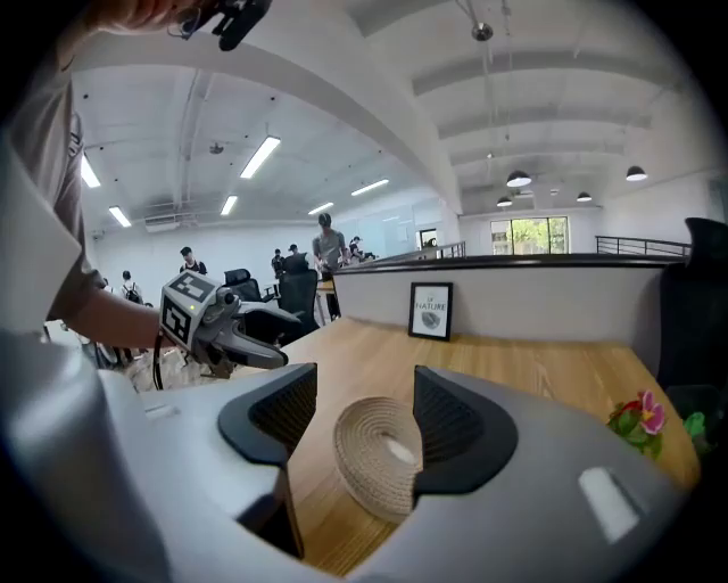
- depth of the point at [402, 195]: 503.7 cm
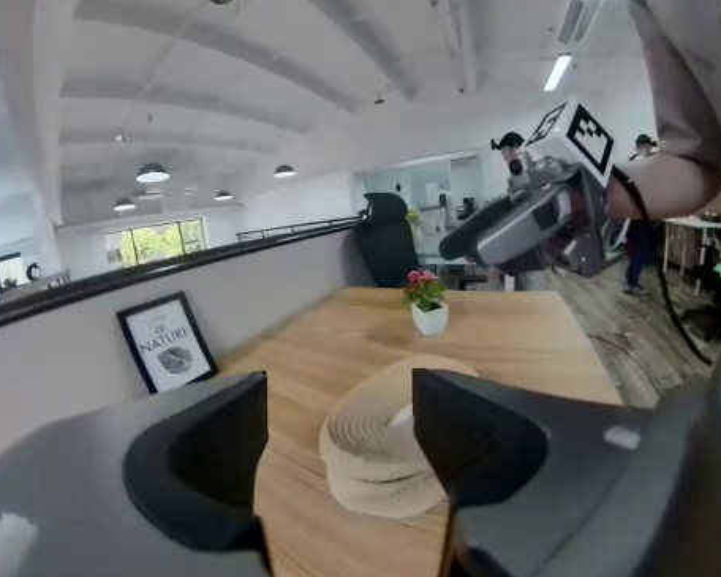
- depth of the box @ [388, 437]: 24.6 cm
